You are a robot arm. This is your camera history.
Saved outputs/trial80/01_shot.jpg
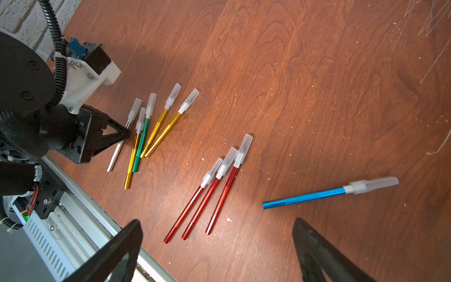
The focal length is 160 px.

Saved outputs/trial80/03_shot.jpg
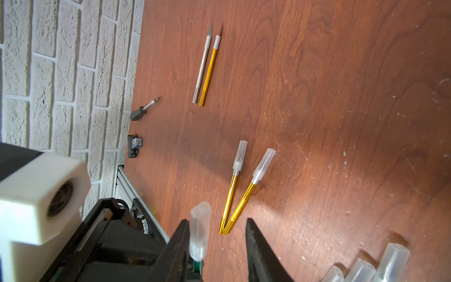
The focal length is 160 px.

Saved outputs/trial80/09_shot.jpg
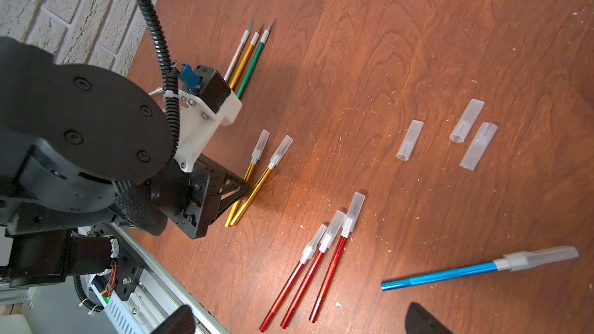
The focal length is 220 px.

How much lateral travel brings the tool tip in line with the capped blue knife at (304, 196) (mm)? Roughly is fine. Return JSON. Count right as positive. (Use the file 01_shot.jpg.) {"right_mm": 103}
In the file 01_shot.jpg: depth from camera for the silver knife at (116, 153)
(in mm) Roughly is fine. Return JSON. {"estimate_mm": 296}
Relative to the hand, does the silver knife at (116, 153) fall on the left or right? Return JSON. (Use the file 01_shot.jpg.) {"estimate": "left"}
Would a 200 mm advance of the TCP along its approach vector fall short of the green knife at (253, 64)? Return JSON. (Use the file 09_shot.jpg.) {"estimate": true}
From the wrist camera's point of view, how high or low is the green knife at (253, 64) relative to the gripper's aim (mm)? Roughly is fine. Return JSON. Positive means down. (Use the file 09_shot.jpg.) {"down_mm": -101}
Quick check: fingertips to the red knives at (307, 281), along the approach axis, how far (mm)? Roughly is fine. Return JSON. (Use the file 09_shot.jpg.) {"estimate_mm": 117}
